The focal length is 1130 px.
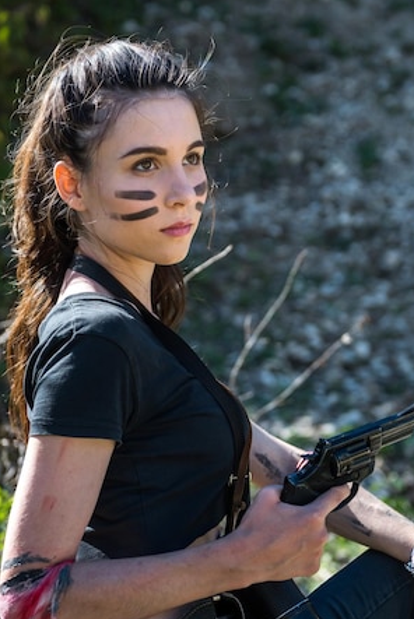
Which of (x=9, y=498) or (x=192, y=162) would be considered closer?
(x=192, y=162)

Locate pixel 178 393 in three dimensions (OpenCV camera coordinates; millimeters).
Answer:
(-48, 140, 1883)

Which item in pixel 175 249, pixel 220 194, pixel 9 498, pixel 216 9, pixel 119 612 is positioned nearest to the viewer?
pixel 119 612

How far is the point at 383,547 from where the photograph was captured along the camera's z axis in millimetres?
2262

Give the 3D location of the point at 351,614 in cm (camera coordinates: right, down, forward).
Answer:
(27, 57, 211)

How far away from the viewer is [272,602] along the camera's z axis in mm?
2023

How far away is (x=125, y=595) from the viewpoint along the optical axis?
1.76 meters

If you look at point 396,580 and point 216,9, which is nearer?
point 396,580

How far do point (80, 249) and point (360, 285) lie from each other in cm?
493

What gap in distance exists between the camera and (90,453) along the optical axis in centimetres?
173

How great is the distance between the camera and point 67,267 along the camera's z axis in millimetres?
2105

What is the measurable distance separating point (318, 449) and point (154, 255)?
0.46 meters

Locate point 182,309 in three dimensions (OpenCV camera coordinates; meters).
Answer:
(-0.05, 0.00, 2.43)

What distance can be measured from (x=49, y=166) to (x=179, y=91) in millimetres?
282

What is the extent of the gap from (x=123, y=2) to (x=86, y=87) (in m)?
7.37

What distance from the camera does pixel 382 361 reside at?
620 centimetres

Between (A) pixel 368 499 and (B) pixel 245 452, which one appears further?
(A) pixel 368 499

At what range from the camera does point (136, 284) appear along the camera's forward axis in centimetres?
211

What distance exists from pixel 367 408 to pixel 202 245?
1.99m

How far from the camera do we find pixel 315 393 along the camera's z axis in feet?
19.3

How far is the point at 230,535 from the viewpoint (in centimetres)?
184

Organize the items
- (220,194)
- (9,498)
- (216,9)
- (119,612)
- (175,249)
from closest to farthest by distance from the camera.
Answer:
(119,612)
(175,249)
(9,498)
(220,194)
(216,9)

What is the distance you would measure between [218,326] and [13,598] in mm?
4672
